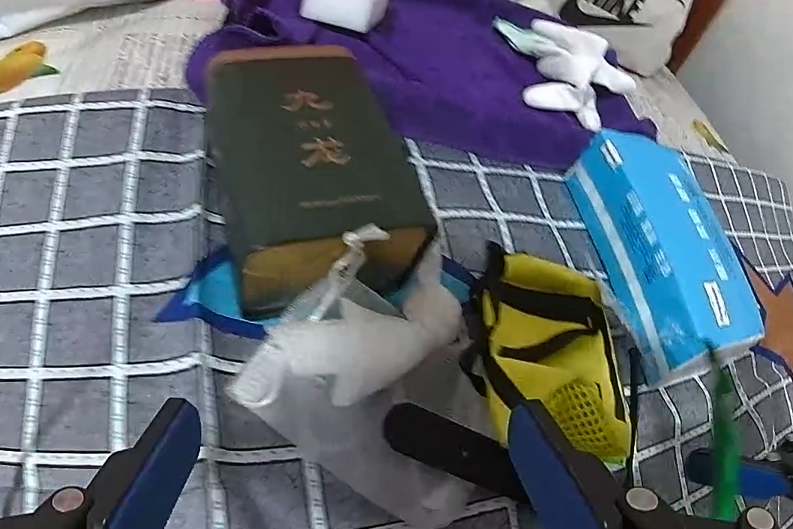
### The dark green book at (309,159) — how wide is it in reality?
7.8cm

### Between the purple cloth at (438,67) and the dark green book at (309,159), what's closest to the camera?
the dark green book

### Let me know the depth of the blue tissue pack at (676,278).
20.5cm

